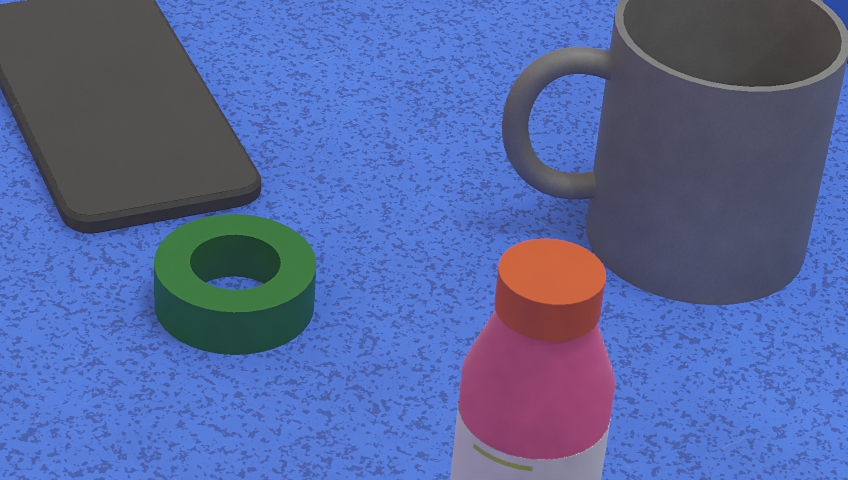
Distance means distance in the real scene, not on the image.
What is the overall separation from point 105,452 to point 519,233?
0.194 m

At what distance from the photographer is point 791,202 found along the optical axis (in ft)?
2.575

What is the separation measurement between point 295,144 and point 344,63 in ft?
0.213

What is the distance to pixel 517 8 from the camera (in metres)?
0.964

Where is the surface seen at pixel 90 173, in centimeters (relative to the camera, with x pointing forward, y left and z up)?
(82.8, 12.6, 2.5)

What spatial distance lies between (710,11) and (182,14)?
243 mm

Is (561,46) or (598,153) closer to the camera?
(598,153)

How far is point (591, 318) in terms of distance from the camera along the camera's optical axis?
1.978ft

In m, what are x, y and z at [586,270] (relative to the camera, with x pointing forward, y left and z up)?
(0.607, -0.045, -0.008)

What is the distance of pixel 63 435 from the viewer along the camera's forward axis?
722 millimetres

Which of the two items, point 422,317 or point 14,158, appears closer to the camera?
point 422,317

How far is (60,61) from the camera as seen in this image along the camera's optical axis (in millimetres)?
889

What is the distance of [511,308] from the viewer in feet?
1.971

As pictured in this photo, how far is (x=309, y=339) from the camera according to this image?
0.770m

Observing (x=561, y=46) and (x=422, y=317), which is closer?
(x=422, y=317)

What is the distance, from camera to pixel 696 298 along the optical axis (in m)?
0.800

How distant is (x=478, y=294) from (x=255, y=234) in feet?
0.276

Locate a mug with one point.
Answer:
(696, 146)
